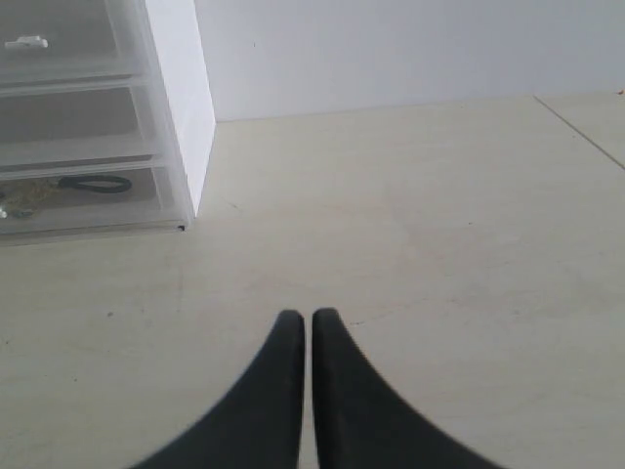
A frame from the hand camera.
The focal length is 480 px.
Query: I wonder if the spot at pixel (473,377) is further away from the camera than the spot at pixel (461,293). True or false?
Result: False.
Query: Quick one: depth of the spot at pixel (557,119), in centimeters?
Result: 62
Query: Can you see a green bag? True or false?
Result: False.
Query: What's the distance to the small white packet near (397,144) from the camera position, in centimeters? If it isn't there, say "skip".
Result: skip
